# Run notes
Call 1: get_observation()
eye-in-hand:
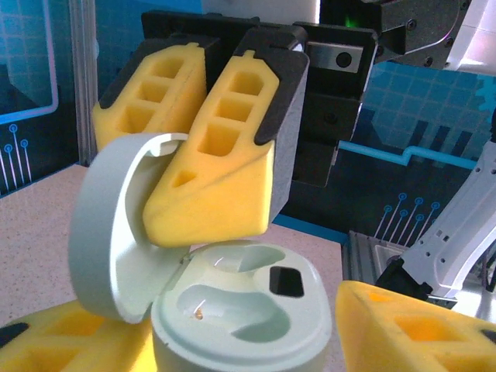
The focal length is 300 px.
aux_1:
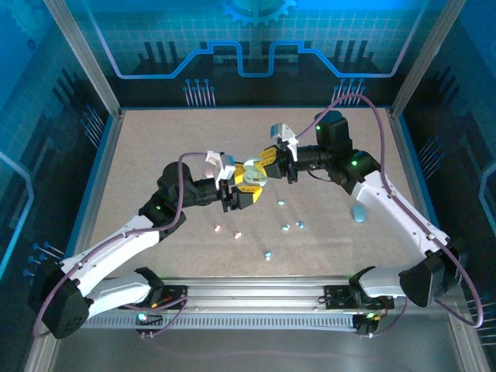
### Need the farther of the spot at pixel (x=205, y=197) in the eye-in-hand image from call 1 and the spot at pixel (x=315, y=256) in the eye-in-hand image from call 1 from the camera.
The spot at pixel (x=315, y=256) in the eye-in-hand image from call 1

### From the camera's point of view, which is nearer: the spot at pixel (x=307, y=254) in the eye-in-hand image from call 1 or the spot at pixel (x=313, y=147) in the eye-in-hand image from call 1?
The spot at pixel (x=313, y=147) in the eye-in-hand image from call 1

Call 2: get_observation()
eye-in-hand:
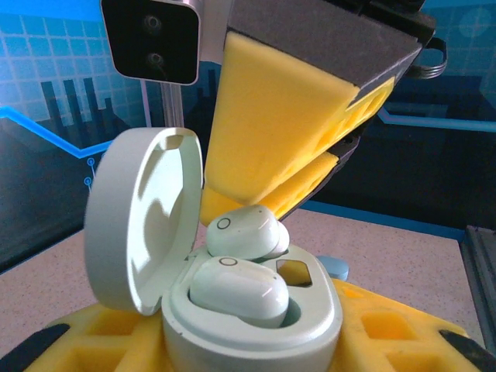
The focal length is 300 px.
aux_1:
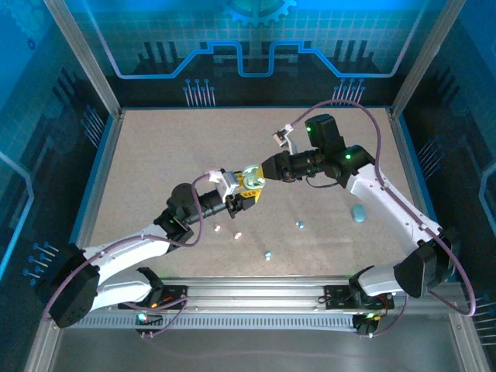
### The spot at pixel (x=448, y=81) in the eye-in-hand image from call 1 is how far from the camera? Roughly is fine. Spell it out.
Fifty-seven centimetres

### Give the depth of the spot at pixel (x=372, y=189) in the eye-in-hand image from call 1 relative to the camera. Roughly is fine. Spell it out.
Sixty-nine centimetres

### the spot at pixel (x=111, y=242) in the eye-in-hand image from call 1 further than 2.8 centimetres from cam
Yep

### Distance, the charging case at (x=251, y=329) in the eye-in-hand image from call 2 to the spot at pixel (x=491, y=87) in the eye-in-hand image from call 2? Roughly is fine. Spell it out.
Sixty-six centimetres

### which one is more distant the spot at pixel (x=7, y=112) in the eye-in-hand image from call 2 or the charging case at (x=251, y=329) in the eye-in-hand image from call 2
The spot at pixel (x=7, y=112) in the eye-in-hand image from call 2

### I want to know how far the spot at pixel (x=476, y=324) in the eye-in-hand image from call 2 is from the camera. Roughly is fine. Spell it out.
Thirty-nine centimetres

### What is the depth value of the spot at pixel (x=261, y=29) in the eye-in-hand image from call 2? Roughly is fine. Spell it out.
Seven centimetres

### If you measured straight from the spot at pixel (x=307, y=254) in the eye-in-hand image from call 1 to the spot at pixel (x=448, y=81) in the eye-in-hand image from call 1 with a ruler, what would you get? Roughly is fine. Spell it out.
Forty-four centimetres

